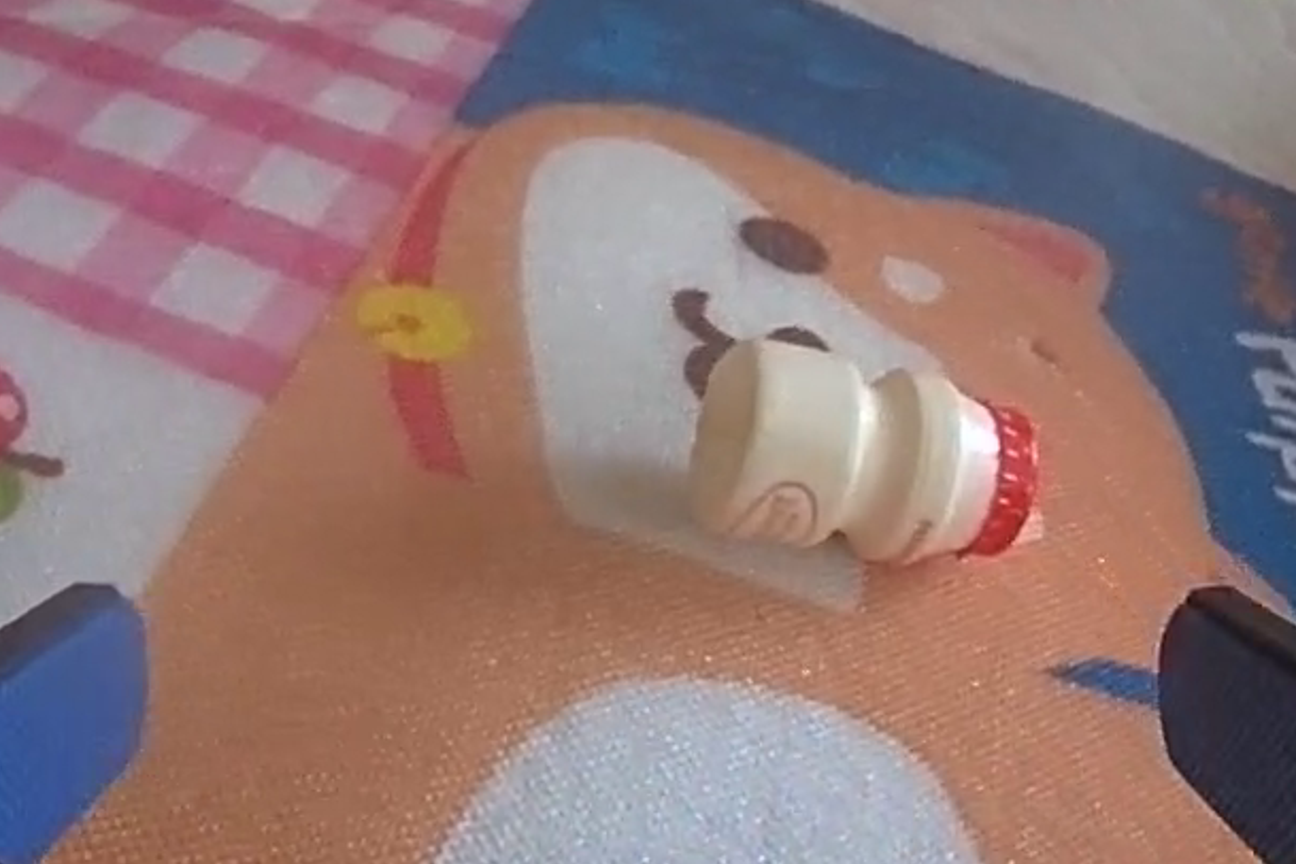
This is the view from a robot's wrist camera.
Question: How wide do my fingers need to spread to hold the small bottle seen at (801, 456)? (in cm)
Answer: roughly 2 centimeters

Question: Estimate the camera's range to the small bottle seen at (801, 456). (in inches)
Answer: roughly 8 inches

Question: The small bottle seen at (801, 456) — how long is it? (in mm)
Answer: roughly 47 millimeters

